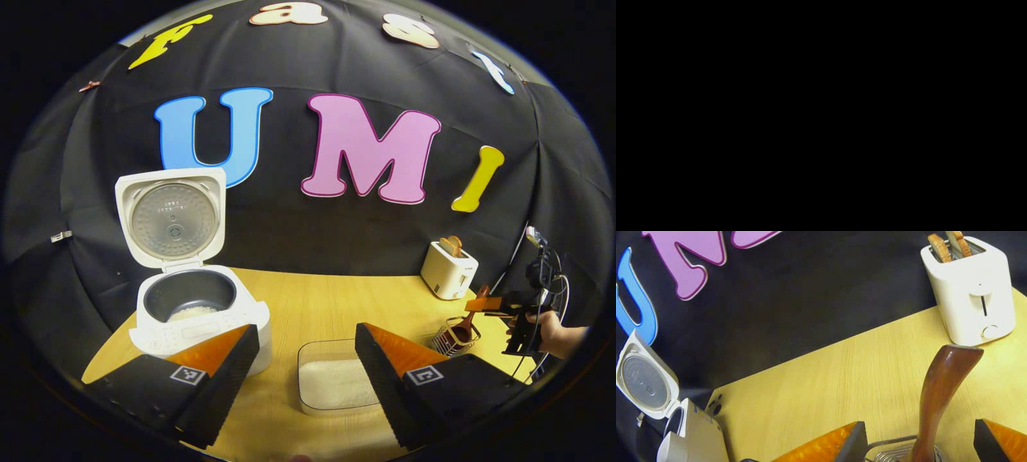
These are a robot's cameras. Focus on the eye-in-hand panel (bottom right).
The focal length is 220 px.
Question: Need depth of the white toaster located at 970,288 from the camera.
Answer: Roughly 0.238 m.

Question: Any idea how far the spot at pixel 977,426 is from the white toaster located at 970,288?
Answer: Around 0.228 m, point to point.

Question: depth check: the wooden spoon located at 932,417 vs the spot at pixel 997,305, which is farther
Answer: The spot at pixel 997,305, I'd say.

Question: is the spot at pixel 759,402 further away than 1 m from cam
Answer: No.

Question: Does the spot at pixel 772,399 lie farther from the camera than the spot at pixel 980,449?
Answer: Yes.

Question: What distance is the spot at pixel 977,426 from the camera at?
Answer: Somewhere near 0.108 m.

Question: Estimate depth: the spot at pixel 929,386.
Answer: Somewhere near 0.135 m.

